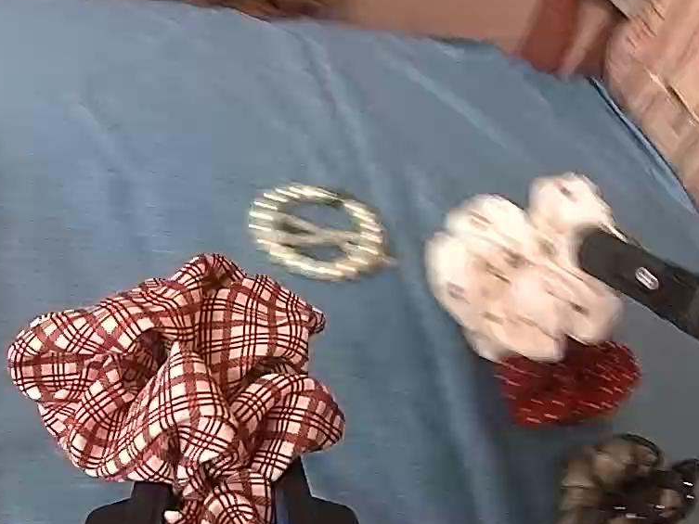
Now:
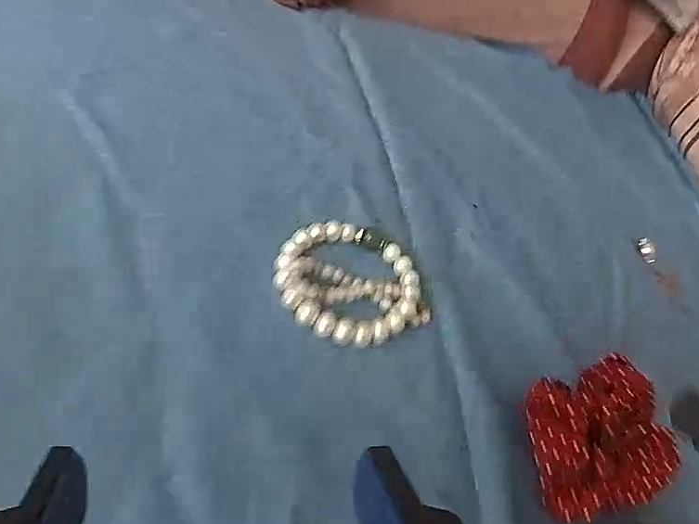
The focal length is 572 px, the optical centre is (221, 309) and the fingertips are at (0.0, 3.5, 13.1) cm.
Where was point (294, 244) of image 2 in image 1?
[269, 201]
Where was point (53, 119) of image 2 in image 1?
[57, 115]
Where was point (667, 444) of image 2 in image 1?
[625, 359]
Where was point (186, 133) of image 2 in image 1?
[173, 121]
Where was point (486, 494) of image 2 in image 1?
[455, 403]
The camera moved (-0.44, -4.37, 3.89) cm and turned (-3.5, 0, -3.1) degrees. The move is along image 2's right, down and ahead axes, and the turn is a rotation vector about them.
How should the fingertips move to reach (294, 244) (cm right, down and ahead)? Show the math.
Same point in image 1: (269, 201)
Lens distortion: small
Without the rotation = (269, 201) rotated by (3.5, 0, 3.1) degrees = (276, 167)
Parallax in y = 167 - 244 = -77 px
Pixels from centre = 167 - 309 = -142 px
Depth = (focal length * move down - pixels from centre * move ahead) / parallax = (572 * (-4.37) - (-142) * 3.89) / (-77) = (-2499.64 - (-552.38)) / (-77) = -1947.26 / (-77) = 25.3 cm
Right of the camera = (x - centre x) * depth / focal length = (294 - 221) * 25.3 / 572 = 3.2 cm
Down from the camera = (y - centre y) * depth / focal length = (244 - 309) * 25.3 / 572 = -2.9 cm
From the fingertips = (right, down, depth) - fingertips = (3.2, -2.9, 25.3) - (0.0, 3.5, 13.1) = (3.2, -6.4, 12.2) cm
Is that point where the fingertips would close? no
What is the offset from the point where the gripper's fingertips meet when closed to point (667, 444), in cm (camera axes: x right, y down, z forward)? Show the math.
Same point in image 1: (625, 359)
Lens distortion: too large to triangulate
Estimated depth ≈ 21.9 cm
Right of the camera ≈ 22.7 cm
Down from the camera ≈ 6.9 cm
From the fingertips = (right, down, depth) - fingertips = (22.7, 6.9, 21.9) - (0.0, 3.5, 13.1) = (22.7, 3.4, 8.8) cm
Is that point where the fingertips would close? no
